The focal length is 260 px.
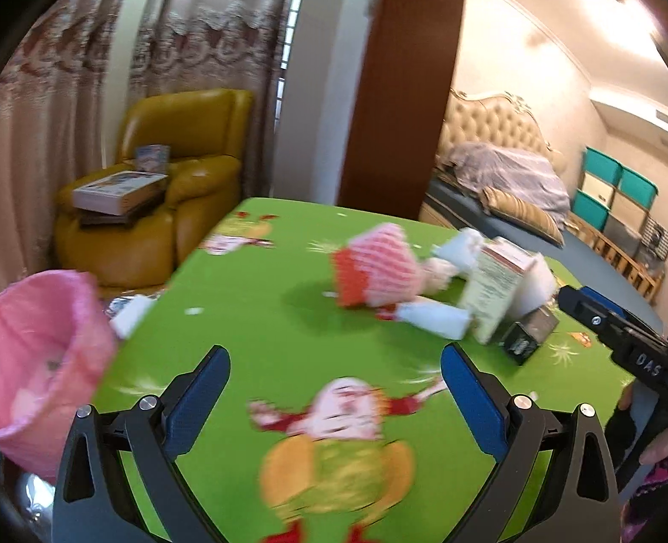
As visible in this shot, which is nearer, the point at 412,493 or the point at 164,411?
the point at 164,411

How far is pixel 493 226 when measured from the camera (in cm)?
115.8

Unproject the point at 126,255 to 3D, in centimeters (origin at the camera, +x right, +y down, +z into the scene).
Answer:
(-75.7, -6.2, 73.6)

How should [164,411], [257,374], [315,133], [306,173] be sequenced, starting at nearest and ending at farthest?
[164,411]
[257,374]
[315,133]
[306,173]

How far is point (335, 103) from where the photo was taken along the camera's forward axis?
1.264m

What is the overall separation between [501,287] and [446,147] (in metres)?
1.928

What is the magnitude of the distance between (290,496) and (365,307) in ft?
0.654

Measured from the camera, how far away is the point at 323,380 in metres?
0.196

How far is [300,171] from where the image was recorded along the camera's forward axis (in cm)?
149.8

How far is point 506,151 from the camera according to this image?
1.452 metres

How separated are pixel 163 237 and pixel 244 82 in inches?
45.84

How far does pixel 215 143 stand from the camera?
3.888ft

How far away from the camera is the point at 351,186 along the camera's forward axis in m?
0.740

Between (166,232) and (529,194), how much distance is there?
2170 mm

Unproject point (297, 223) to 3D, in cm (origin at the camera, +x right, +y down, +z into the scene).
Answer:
(-6.0, -7.9, 42.6)

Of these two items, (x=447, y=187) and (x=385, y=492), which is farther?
(x=447, y=187)

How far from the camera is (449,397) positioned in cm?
19.2

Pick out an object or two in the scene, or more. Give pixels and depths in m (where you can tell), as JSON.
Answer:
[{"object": "green table", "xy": [266, 335], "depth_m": 0.227}, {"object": "pink-and-red foam net", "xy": [377, 267]}, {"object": "paper carton", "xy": [496, 288], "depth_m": 0.221}, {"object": "dark box", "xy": [530, 335], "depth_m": 0.211}, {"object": "pink bin", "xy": [41, 356]}]
